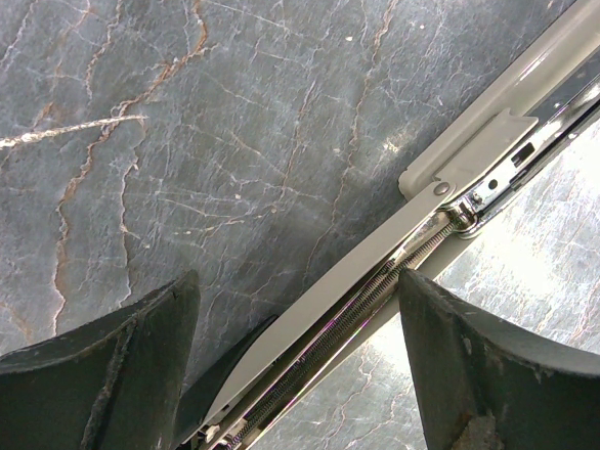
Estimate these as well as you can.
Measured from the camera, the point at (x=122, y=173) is 13.5 cm away.
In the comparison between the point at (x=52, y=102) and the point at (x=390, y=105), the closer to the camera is the point at (x=52, y=102).
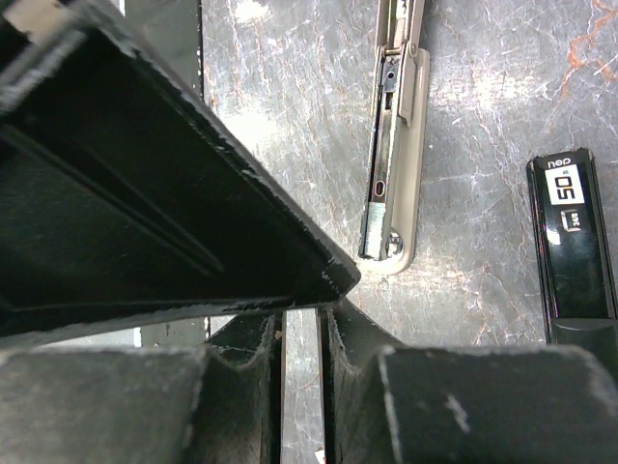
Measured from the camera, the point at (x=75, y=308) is 7.3 cm away.
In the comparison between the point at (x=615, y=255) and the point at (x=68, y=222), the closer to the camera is the point at (x=68, y=222).
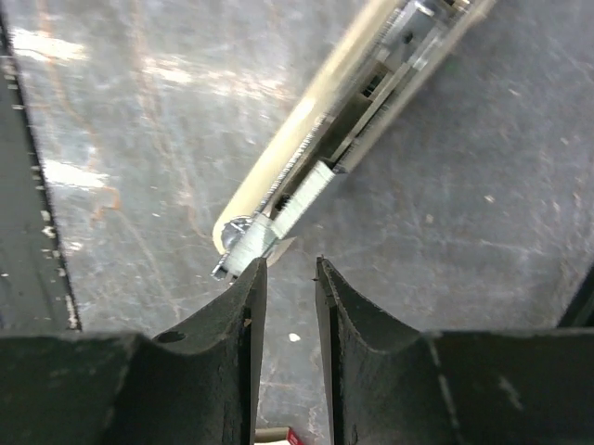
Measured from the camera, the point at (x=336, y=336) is 8.6 cm away.
